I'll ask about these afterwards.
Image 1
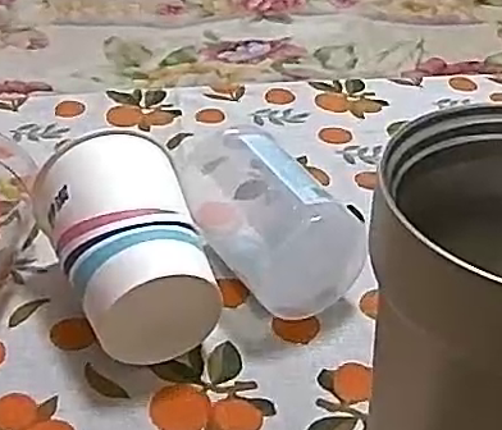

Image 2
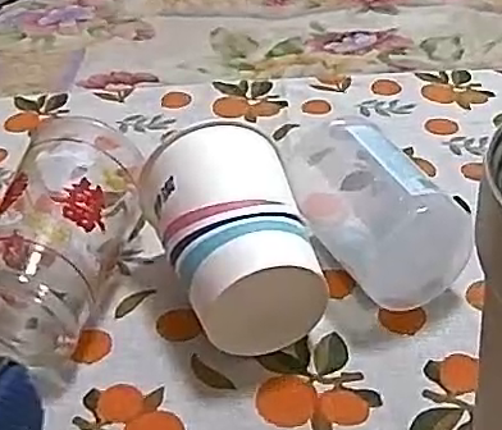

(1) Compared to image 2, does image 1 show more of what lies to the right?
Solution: yes
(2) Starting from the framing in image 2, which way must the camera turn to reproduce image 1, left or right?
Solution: right
